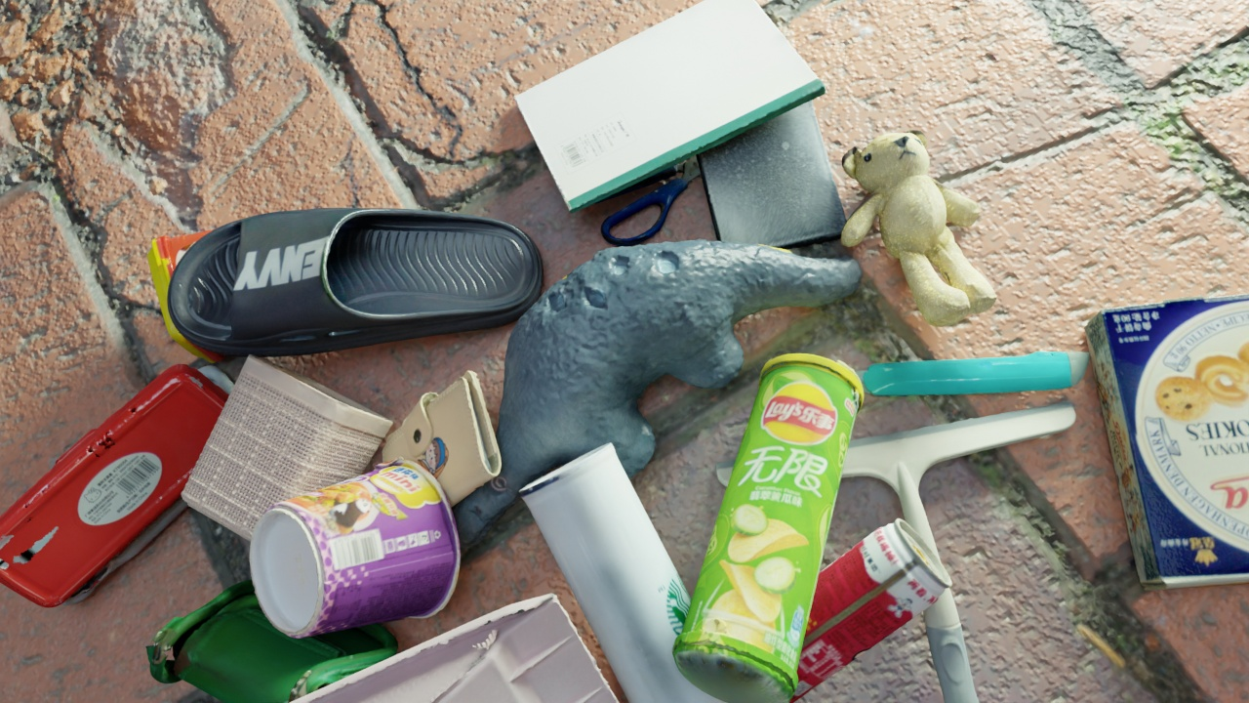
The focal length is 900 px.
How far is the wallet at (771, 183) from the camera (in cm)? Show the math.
Edge pixels: (785, 112), (822, 242)
Real size ≈ 10.2 cm
Size in the image = √((822 − 785)² + (242 − 112)²) = 135 px
Depth = focal length × real size ÷ size in the image = 900 × 10.2 ÷ 135 = 68.0 cm
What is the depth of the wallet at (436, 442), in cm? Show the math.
Edge pixels: (382, 461), (482, 391)
Real size ≈ 8.6 cm
Size in the image = √((482 − 382)² + (461 − 391)²) = 122 px
Depth = focal length × real size ÷ size in the image = 900 × 8.6 ÷ 122 = 63.4 cm
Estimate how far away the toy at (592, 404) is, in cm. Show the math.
Edge pixels: (466, 551), (817, 257)
Real size ≈ 32.4 cm
Size in the image = √((817 − 466)² + (551 − 257)²) = 458 px
Depth = focal length × real size ÷ size in the image = 900 × 32.4 ÷ 458 = 63.7 cm
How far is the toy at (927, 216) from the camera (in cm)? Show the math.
Edge pixels: (851, 148), (978, 313)
Real size ≈ 14.7 cm
Size in the image = √((978 − 851)² + (313 − 148)²) = 208 px
Depth = focal length × real size ÷ size in the image = 900 × 14.7 ÷ 208 = 63.6 cm
